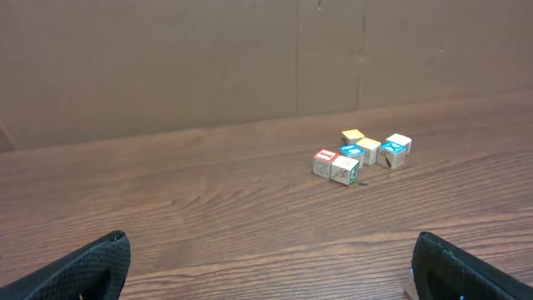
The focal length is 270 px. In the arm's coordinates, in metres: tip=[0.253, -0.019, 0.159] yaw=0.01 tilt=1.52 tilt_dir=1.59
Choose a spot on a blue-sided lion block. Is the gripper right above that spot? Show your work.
Blue-sided lion block: at (352, 151)
Spot straight below the gripper: below the image
Error right in the image ≈ 0.123 m
Error up in the image ≈ 0.301 m
Image right, in the arm's axes = (cos(yaw), sin(yaw)) = (cos(0.01), sin(0.01)) = (1.000, 0.010)
Image up, in the arm's axes = (-sin(yaw), cos(yaw)) = (-0.010, 1.000)
Move = error right · image right + error up · image up = 0.123 · (1.000, 0.010) + 0.301 · (-0.010, 1.000) = (0.120, 0.302) m
Goal = tip + move = (0.253, -0.019) + (0.120, 0.302) = (0.373, 0.283) m
Distance to move = √(0.120² + 0.302²) = 0.325 m
Lined up (within 0.02 m)? 0.325 ≥ 0.02, so no
